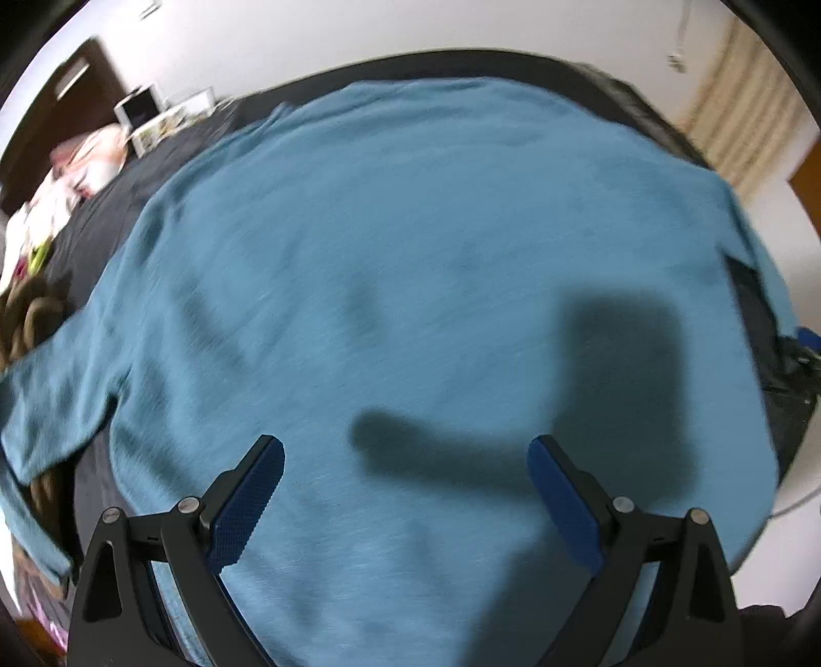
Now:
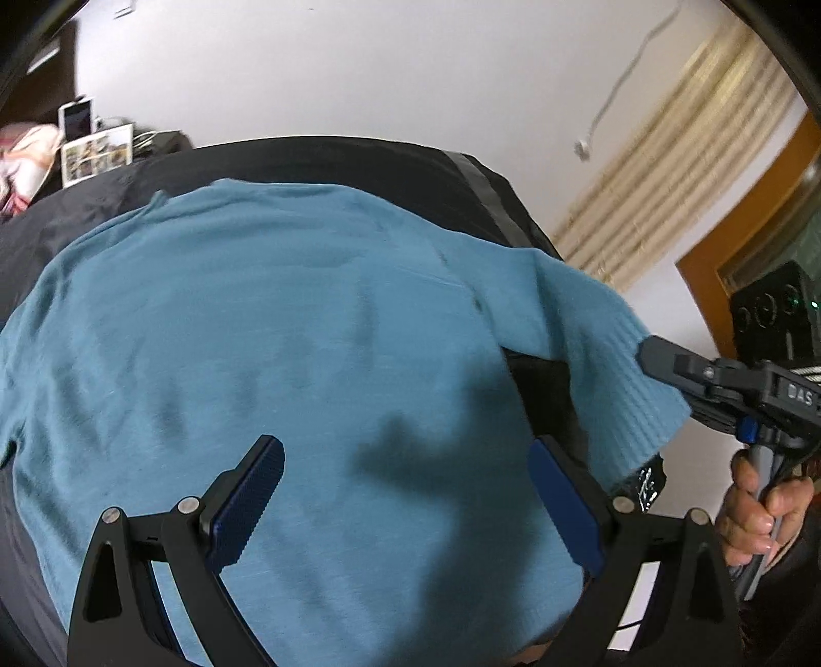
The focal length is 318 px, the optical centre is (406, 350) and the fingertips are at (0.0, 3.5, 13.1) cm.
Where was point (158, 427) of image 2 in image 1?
[340, 325]
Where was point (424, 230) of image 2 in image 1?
[594, 114]
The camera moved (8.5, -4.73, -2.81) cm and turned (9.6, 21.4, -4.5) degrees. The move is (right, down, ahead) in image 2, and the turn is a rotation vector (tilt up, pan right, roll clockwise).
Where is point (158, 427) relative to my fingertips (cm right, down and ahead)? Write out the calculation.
Match in image 1: (340, 325)
Lens distortion: too large to triangulate
Depth by eye ≈ 16.8 cm
Right of the camera ≈ -17.5 cm
Down from the camera ≈ 5.4 cm
Offset = (right, down, depth) - fingertips = (-17.5, 5.4, 16.8) - (0.0, 3.5, 13.1) = (-17.5, 1.9, 3.7) cm
Is that point where the fingertips would close? no
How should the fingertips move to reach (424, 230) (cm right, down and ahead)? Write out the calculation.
Match in image 1: (594, 114)
Lens distortion: too large to triangulate
Depth by eye ≈ 31.9 cm
Right of the camera ≈ 1.8 cm
Down from the camera ≈ -12.7 cm
Offset = (right, down, depth) - fingertips = (1.8, -12.7, 31.9) - (0.0, 3.5, 13.1) = (1.8, -16.2, 18.8) cm
Is that point where the fingertips would close? no
